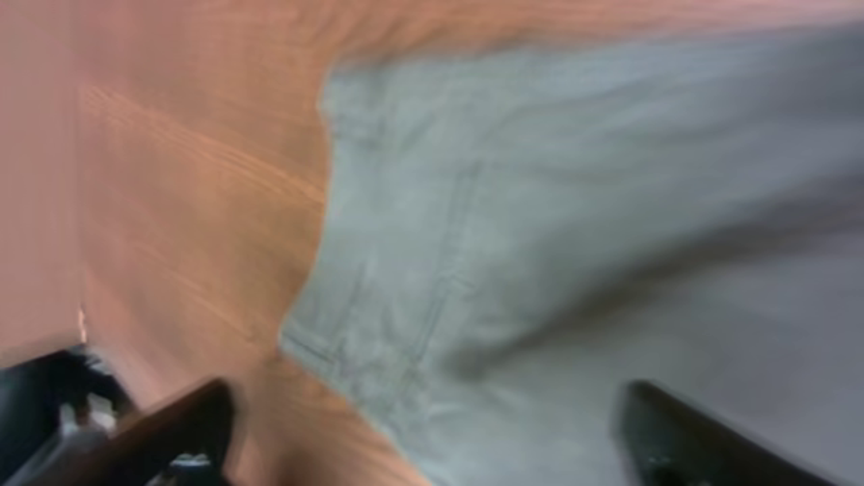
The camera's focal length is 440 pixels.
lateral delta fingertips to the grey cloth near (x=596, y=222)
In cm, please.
right 8.2 cm
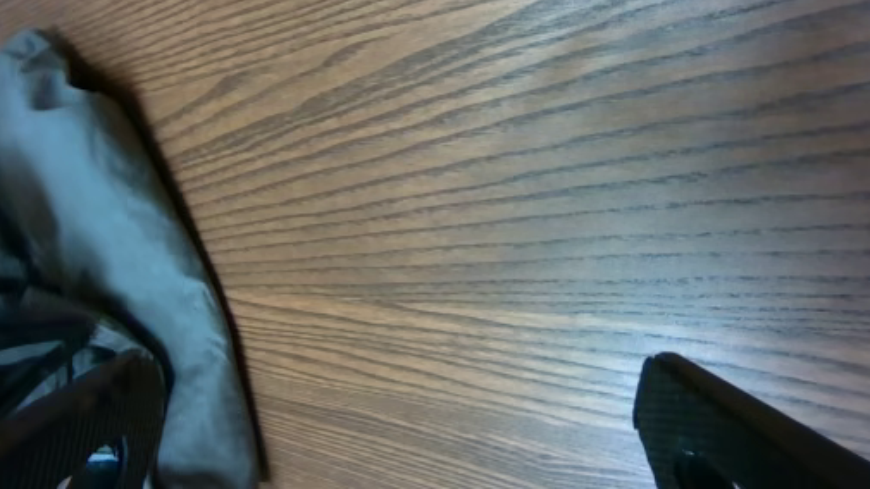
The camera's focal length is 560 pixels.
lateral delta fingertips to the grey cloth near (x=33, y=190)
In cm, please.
left 22.2 cm
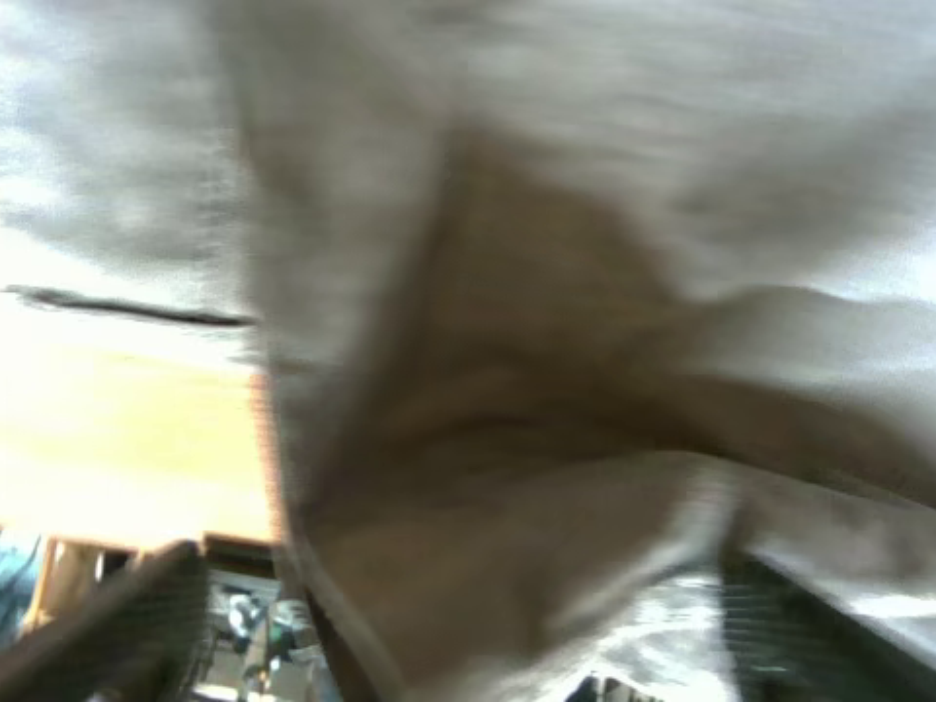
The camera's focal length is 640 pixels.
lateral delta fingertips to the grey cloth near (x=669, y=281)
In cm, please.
right 4.5 cm
